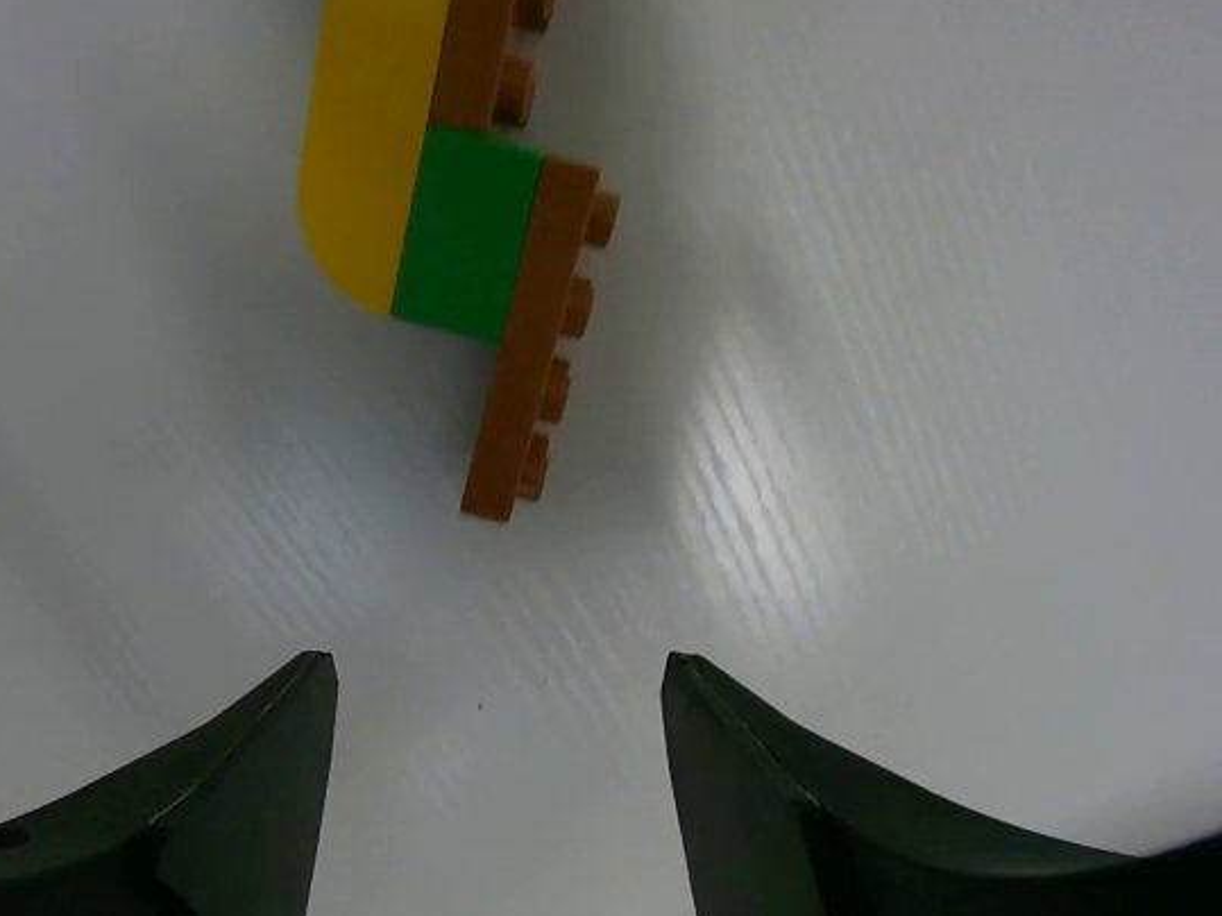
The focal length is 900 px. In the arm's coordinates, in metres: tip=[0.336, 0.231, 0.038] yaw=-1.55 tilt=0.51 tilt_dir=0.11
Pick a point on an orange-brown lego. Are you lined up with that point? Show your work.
Orange-brown lego: pixel (574, 214)
Going straight down, the gripper lands at: (510, 557)
Offset right in the picture ≈ 0.012 m
Offset up in the picture ≈ 0.072 m
Picture right, in the arm's axes = (cos(yaw), sin(yaw)) = (cos(-1.55), sin(-1.55)) = (0.021, -1.000)
Picture up, in the arm's axes = (-sin(yaw), cos(yaw)) = (1.000, 0.021)
Move = offset right * picture right + offset up * picture up = 0.012 * (0.021, -1.000) + 0.072 * (1.000, 0.021) = (0.072, -0.010) m
New position = tip + move = (0.336, 0.231) + (0.072, -0.010) = (0.408, 0.221) m
Length of the move = sqrt(0.072^2 + (-0.010)^2) = 0.073 m
Lined up (within 0.02 m)? 0.073 >= 0.02, so no
